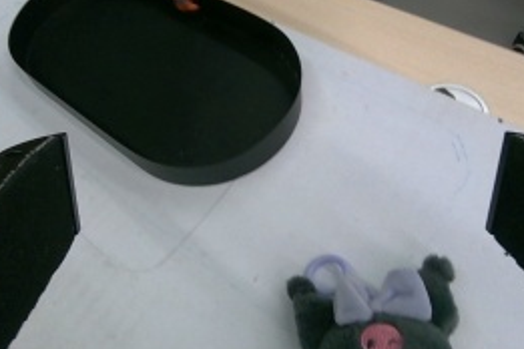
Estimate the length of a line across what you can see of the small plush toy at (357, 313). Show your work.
Physical size ≈ 8.0 cm
Endpoints: (296, 313), (456, 313)
Size in the image = 456 - 296 = 160 px
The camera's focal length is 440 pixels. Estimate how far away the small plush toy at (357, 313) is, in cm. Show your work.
Distance from the camera = focal length · physical size / size in the image = 440 · 8.0 / 160 = 22.0 cm
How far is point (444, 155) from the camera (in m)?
0.300
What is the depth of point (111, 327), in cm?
27.1
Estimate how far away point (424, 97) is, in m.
0.328
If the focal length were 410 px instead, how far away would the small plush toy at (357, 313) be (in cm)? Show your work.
Distance from the camera = focal length · physical size / size in the image = 410 · 8.0 / 160 = 20.5 cm
